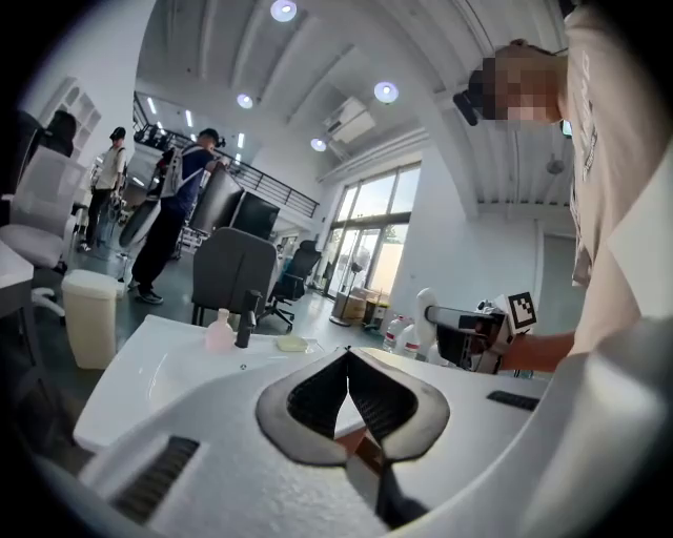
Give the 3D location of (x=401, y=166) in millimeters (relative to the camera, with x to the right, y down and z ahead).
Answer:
(1733, -2938, 3930)

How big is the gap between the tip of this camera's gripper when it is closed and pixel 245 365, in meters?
0.427

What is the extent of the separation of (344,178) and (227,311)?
602.2cm

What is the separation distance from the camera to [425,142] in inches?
119.06

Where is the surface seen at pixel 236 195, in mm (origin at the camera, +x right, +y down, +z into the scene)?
(-832, -583, 1069)

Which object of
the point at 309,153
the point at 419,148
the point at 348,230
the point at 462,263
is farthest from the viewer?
the point at 309,153

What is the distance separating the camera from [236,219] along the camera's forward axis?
1140 mm

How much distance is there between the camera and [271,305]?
1986 mm

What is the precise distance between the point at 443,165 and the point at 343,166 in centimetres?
326.7

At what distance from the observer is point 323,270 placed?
16.667 ft

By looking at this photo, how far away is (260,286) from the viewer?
77.3 centimetres

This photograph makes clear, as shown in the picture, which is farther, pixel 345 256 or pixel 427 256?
pixel 345 256

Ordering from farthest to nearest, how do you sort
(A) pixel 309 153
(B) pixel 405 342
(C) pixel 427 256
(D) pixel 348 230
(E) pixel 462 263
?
(A) pixel 309 153 > (D) pixel 348 230 > (C) pixel 427 256 > (E) pixel 462 263 > (B) pixel 405 342

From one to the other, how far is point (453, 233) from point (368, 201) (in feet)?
9.586

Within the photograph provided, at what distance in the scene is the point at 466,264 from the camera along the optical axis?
204.2 cm

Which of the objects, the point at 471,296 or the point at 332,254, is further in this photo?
the point at 332,254

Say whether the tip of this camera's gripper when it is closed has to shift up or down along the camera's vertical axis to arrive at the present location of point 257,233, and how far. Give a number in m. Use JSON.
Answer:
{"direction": "up", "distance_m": 0.363}

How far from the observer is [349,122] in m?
3.459

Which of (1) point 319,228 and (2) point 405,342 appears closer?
(2) point 405,342

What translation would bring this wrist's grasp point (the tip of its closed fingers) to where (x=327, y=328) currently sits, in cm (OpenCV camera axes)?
(-19.8, 82.0, 212.9)

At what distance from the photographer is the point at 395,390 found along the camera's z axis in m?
0.065

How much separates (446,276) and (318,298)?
3110mm

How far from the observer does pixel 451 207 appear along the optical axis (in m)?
2.381

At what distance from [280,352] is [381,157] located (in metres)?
5.191

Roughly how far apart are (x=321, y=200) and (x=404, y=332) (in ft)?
19.015

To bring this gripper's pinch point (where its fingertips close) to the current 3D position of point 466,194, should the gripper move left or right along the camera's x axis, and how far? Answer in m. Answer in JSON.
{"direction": "right", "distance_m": 1.670}

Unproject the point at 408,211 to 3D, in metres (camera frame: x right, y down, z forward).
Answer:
(1.590, -1.342, 3.439)
